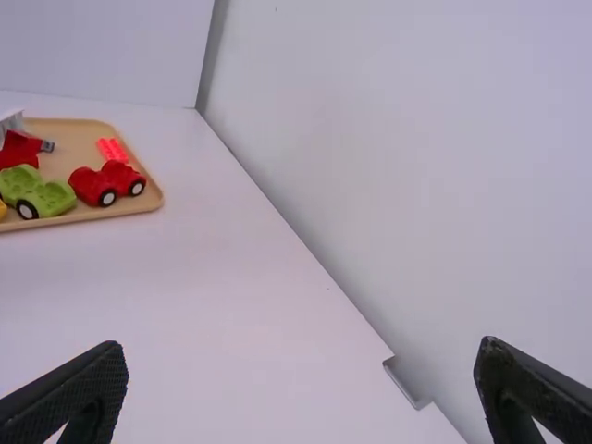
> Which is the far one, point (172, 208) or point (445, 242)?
Point (172, 208).
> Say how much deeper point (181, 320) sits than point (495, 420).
31.2 cm.
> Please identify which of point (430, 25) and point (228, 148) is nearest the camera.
Point (430, 25).
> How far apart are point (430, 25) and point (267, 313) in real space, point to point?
39.6 cm.
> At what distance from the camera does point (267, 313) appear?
44.9 cm.
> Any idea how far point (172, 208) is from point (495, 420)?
52.4 cm.
